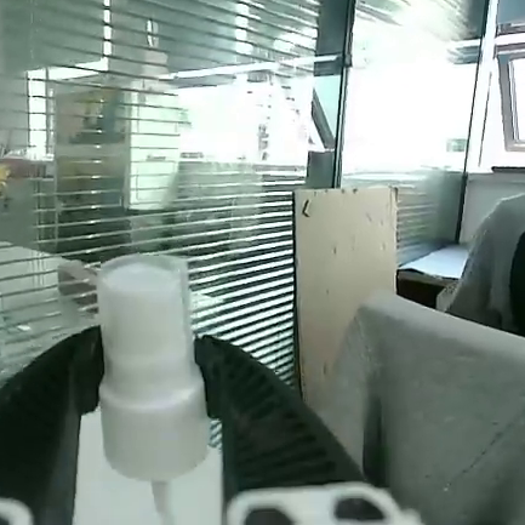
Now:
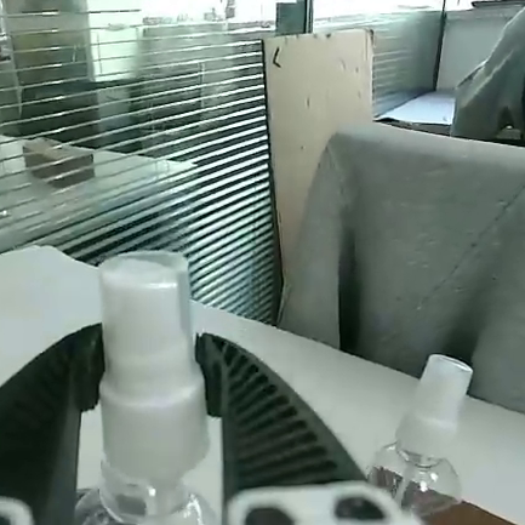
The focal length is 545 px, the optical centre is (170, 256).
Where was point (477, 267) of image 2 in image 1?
[503, 457]
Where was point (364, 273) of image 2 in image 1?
[390, 444]
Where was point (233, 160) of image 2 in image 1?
[258, 292]
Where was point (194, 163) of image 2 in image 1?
[220, 290]
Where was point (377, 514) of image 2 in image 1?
on the gripper
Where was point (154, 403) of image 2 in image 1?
moved
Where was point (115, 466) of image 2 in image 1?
moved
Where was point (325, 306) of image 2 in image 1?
hidden
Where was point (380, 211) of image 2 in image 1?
[407, 385]
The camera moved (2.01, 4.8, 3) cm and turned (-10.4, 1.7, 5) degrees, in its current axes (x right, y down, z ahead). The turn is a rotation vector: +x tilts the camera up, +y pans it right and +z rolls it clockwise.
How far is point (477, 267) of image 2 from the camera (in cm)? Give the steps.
Match in image 1: (503, 457)
Lens distortion: small
Without the rotation = (503, 457) rotated by (10.4, -1.7, -5) degrees = (479, 321)
Disparity in y = 321 - 267 = 54 px
Pixels from centre = 321 - 256 = 65 px
Depth = (focal length * move down - pixels from centre * move ahead) / disparity = (545 * 4.8 - 65 * 3) / 54 = (2616 - 195) / 54 = 2421 / 54 = 44.8 cm
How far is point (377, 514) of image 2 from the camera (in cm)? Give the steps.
Match in image 1: it moves with the camera, so can't triangulate
Depth by eye ≈ 7.7 cm
